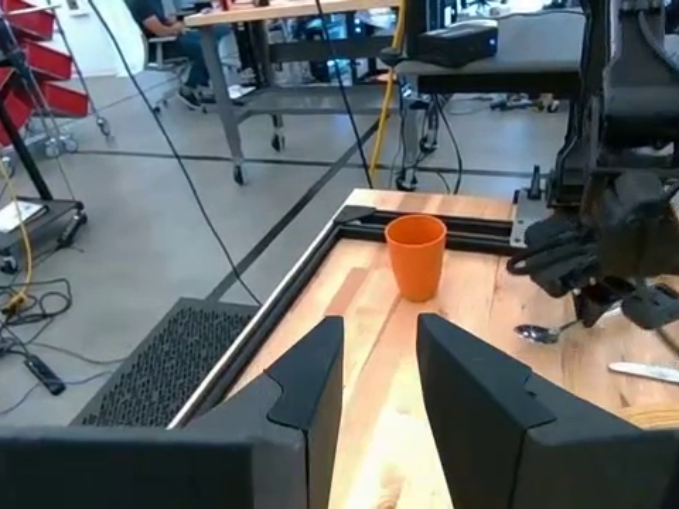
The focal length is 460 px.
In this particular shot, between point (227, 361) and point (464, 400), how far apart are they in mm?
537

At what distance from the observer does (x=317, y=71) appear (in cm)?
366.9

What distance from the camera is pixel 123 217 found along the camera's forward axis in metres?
2.922

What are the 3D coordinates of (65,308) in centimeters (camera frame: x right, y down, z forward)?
(-130.0, 25.8, 215.7)

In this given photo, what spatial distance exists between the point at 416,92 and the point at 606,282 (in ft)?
2.352

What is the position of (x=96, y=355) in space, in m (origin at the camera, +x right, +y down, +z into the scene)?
(-0.987, 0.411, 1.848)

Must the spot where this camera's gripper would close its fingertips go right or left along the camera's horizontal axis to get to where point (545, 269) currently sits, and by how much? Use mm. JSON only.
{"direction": "right", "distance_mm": 198}

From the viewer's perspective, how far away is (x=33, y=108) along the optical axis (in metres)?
3.682

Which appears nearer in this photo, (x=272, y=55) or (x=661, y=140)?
(x=661, y=140)

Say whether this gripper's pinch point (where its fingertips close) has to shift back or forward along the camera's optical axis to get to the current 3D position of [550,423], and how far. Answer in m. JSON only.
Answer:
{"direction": "back", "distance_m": 0.051}

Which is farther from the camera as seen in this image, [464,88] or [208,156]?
[208,156]

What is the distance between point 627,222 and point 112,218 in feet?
10.073

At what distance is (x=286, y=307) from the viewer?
667mm

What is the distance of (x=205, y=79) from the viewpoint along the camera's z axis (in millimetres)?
4731

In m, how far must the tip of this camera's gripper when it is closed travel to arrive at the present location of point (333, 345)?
0.026

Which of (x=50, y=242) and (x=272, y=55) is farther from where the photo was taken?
(x=272, y=55)

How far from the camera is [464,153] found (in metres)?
3.204

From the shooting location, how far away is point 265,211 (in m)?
2.775

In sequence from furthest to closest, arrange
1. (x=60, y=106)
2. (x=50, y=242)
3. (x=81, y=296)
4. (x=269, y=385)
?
(x=60, y=106), (x=50, y=242), (x=81, y=296), (x=269, y=385)

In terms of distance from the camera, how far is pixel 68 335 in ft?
6.493

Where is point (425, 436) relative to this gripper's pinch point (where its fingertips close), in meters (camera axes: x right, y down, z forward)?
(0.078, 0.167, 0.359)

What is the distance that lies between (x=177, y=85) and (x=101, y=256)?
3.085m

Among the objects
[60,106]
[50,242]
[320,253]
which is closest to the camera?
[320,253]

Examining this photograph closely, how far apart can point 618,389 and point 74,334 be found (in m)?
2.101

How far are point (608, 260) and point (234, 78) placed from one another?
3970mm

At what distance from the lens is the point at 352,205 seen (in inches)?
34.24

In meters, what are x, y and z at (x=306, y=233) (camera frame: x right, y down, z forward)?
(-0.180, -0.111, 2.483)
